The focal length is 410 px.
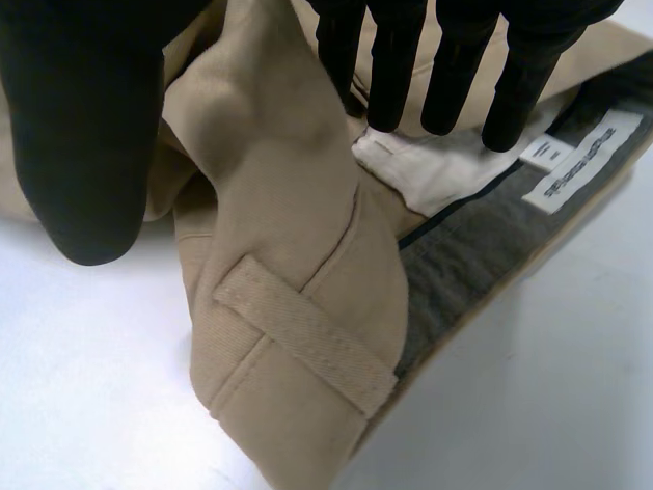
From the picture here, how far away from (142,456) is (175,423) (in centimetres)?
1.8

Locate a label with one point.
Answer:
[582,162]

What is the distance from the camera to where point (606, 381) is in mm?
178

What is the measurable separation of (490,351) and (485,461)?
4.6 cm

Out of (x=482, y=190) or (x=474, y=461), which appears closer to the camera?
(x=474, y=461)

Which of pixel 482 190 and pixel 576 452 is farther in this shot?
pixel 482 190

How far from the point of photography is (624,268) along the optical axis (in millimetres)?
204

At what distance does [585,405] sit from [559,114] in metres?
0.178

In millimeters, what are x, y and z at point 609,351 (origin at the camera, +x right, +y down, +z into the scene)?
(127, 48, 182)

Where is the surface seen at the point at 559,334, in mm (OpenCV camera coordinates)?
(109, 42, 191)

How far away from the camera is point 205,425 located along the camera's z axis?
178 mm

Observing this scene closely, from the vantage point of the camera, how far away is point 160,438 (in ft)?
0.578

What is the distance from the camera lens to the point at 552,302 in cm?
19.9

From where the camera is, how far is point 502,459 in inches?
6.59

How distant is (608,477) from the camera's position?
16.3cm

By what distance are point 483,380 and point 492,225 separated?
8.1cm

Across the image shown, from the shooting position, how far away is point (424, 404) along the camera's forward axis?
0.588 feet
